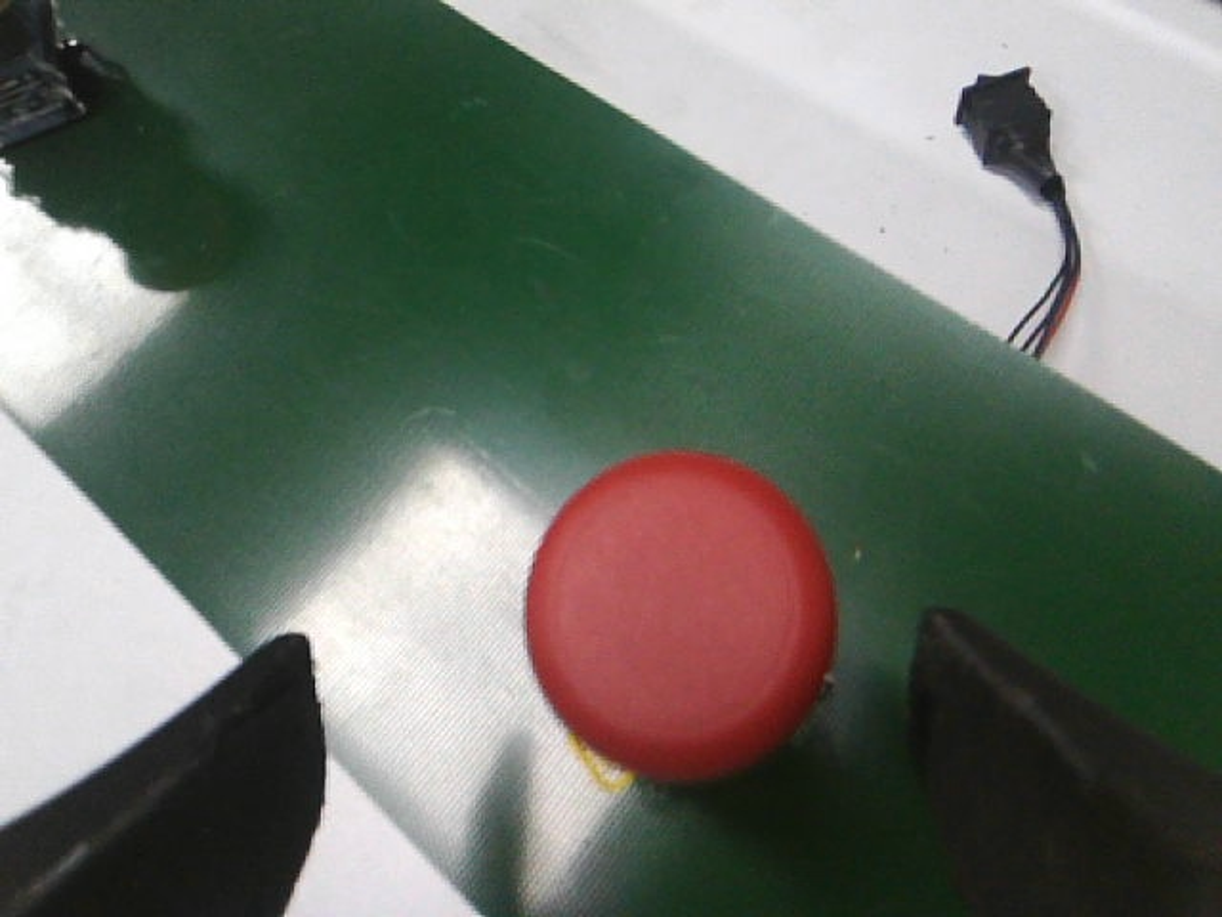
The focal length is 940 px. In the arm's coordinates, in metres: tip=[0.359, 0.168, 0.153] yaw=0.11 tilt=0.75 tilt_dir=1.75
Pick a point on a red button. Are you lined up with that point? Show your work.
Red button: at (680, 600)
Where the gripper would land if lowered vertically: (629, 694)
Offset right in the picture: about 0.007 m
Offset up in the picture: about 0.005 m
Picture right, in the arm's axes = (cos(yaw), sin(yaw)) = (cos(0.11), sin(0.11)) = (0.994, 0.110)
Picture up, in the arm's axes = (-sin(yaw), cos(yaw)) = (-0.110, 0.994)
Move = offset right * picture right + offset up * picture up = 0.007 * (0.994, 0.110) + 0.005 * (-0.110, 0.994) = (0.006, 0.006) m
Target = tip + move = (0.359, 0.168) + (0.006, 0.006) = (0.365, 0.174) m
Length of the move = sqrt(0.006^2 + 0.006^2) = 0.008 m
Lined up (within 0.02 m)? 0.008 < 0.02, so yes
